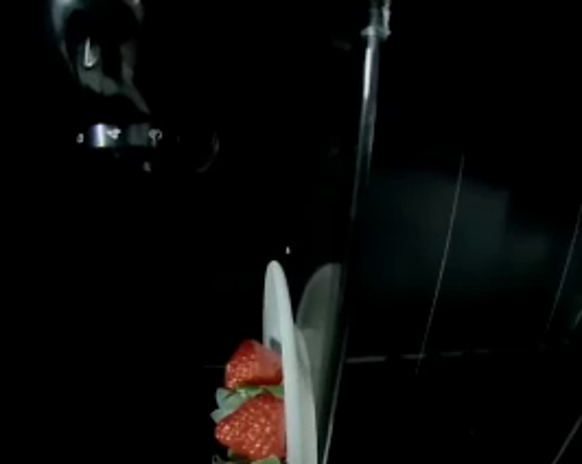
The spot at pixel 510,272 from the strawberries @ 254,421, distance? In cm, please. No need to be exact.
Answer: Approx. 41 centimeters
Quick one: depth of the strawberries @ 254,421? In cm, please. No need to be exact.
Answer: Approx. 13 centimeters
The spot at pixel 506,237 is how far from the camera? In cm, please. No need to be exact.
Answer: Approx. 38 centimeters
